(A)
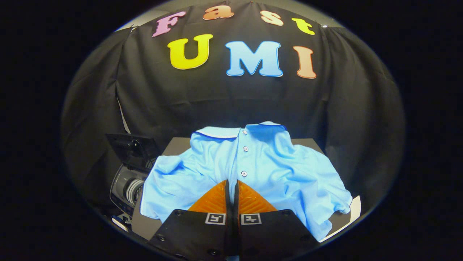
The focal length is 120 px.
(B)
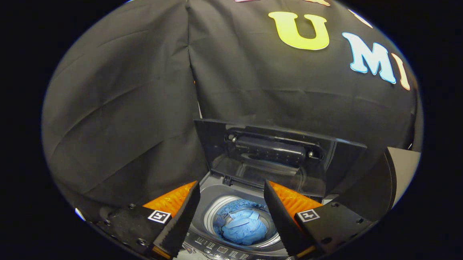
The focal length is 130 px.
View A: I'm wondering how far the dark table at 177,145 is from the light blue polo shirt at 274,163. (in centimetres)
22.6 cm.
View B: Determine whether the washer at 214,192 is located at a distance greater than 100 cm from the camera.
Nope.
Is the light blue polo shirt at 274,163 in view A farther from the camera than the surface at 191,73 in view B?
Nope.
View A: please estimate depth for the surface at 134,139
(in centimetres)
77.2 cm.
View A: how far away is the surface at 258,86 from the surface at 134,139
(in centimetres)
113.4 cm.
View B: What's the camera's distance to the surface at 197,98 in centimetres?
73.0 cm.
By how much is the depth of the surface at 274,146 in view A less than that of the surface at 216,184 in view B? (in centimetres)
16.7 cm.
